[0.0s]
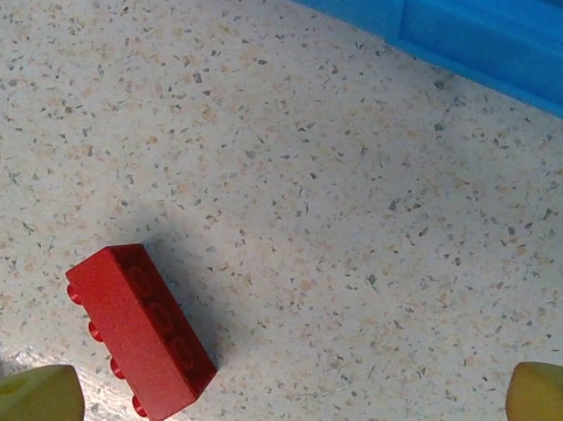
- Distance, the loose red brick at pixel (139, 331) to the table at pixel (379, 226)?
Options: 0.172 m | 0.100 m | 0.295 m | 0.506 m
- 0.100 m
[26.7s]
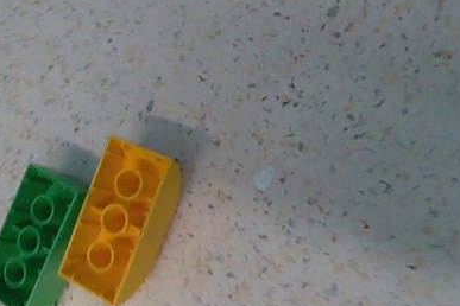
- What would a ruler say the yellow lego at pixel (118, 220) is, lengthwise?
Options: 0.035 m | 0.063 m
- 0.063 m
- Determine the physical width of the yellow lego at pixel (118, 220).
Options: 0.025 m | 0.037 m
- 0.037 m
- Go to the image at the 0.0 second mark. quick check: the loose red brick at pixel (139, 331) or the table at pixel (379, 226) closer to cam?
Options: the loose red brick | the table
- the loose red brick
